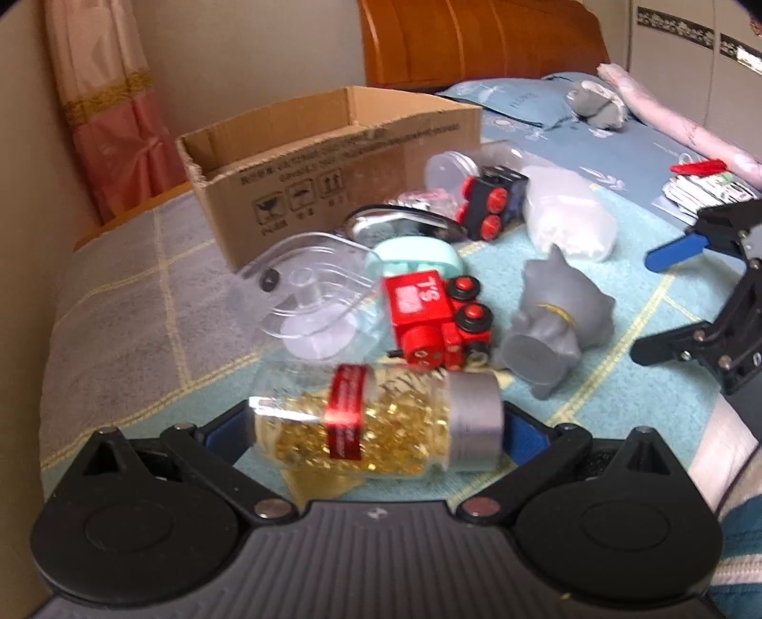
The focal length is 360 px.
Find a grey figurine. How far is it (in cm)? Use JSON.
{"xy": [565, 314], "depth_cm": 14.6}
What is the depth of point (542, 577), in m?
0.04
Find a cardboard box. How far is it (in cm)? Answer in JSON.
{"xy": [274, 173], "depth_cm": 20.8}
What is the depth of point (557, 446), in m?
0.08
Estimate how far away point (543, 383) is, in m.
0.15
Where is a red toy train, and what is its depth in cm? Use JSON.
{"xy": [440, 325], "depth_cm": 16.7}
